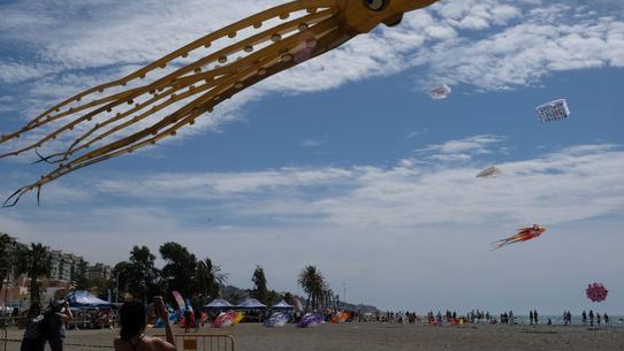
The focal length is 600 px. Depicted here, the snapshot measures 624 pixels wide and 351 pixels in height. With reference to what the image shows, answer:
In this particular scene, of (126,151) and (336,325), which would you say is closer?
(126,151)

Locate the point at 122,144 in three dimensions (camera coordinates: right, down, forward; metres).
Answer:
(-4.45, -0.74, 13.78)

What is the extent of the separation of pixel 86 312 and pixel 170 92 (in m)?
55.5

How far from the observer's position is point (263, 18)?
12.1 metres

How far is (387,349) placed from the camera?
26092 millimetres

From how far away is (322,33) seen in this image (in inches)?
523

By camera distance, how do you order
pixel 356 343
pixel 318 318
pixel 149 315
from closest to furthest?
pixel 149 315 < pixel 356 343 < pixel 318 318

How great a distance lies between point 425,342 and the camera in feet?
105

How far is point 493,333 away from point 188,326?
22341 mm

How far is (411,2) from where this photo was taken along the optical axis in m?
12.3

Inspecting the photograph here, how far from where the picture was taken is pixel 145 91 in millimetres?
12634

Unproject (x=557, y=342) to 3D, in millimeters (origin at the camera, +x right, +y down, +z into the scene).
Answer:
(12867, 8838, 33320)

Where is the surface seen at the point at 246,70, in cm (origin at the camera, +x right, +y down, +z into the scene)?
(-145, -231, 1322)

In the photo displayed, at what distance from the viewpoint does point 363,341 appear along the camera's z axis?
3252 centimetres

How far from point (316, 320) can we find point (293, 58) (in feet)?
171

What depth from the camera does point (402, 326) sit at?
6231 cm

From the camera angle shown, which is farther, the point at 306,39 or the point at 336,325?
the point at 336,325

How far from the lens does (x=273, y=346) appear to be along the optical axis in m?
27.5

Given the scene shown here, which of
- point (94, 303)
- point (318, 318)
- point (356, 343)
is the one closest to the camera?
point (356, 343)

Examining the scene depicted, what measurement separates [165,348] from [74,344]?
26.6 meters

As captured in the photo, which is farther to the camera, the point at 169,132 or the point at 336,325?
the point at 336,325

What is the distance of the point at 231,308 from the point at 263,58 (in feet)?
211

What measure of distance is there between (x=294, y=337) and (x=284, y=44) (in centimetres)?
2637
